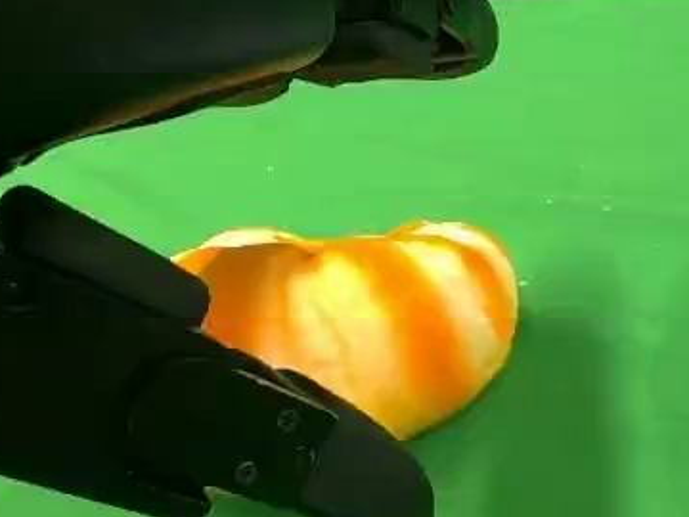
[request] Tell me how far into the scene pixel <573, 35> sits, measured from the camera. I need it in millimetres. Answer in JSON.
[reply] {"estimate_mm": 369}
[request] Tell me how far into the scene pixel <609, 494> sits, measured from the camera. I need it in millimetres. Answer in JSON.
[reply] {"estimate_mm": 156}
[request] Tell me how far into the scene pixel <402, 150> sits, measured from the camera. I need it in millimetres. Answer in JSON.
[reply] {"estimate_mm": 319}
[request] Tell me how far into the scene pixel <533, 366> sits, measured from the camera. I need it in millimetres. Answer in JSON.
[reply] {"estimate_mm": 194}
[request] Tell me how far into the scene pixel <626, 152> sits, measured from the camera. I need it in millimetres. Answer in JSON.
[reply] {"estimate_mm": 267}
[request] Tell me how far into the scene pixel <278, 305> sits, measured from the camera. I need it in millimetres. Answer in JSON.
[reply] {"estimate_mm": 157}
